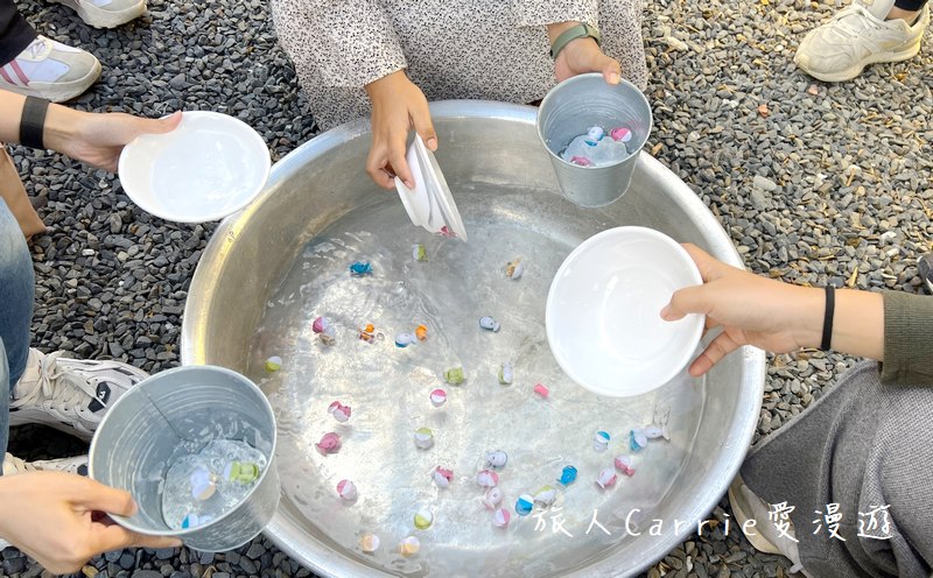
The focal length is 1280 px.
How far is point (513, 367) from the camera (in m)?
1.310
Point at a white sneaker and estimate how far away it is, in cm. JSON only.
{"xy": [69, 392], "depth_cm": 123.4}
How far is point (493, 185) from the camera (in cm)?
143.2
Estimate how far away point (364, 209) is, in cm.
142.4
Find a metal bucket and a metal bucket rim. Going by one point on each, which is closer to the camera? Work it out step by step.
Metal bucket: pixel (187, 422), depth ~ 107.1 cm
Metal bucket rim: pixel (248, 493), depth ~ 95.5 cm
Compare the depths: 95.5 < 107.1
Closer: metal bucket rim
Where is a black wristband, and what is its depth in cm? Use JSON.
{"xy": [828, 317], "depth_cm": 100.4}
